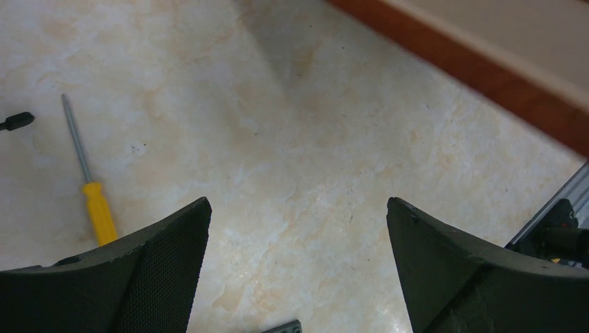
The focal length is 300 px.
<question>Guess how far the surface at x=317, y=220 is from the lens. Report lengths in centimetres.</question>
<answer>40.3cm or so.</answer>
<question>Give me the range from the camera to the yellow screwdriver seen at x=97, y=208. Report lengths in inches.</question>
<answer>That's 11.7in.</answer>
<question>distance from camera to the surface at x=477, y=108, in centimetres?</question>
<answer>Looks like 52.5cm.</answer>
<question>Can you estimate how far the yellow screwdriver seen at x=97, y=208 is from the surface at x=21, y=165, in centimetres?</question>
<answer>Best guess: 8.0cm.</answer>
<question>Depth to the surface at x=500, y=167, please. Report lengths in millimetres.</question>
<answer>Somewhere near 544mm.</answer>
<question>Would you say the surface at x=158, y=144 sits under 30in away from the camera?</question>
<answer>Yes.</answer>
